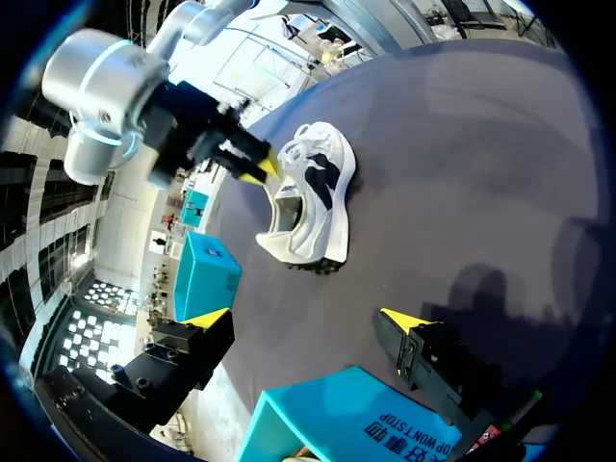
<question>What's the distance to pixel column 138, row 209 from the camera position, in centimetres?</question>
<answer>about 553.9 centimetres</answer>
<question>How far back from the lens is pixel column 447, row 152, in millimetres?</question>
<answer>about 206 millimetres</answer>
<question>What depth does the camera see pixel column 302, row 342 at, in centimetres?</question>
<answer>about 30.9 centimetres</answer>
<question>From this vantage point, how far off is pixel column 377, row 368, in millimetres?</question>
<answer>about 203 millimetres</answer>
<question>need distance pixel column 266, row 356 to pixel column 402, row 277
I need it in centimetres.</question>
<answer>about 32.2 centimetres</answer>
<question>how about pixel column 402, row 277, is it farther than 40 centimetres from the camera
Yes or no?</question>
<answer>no</answer>
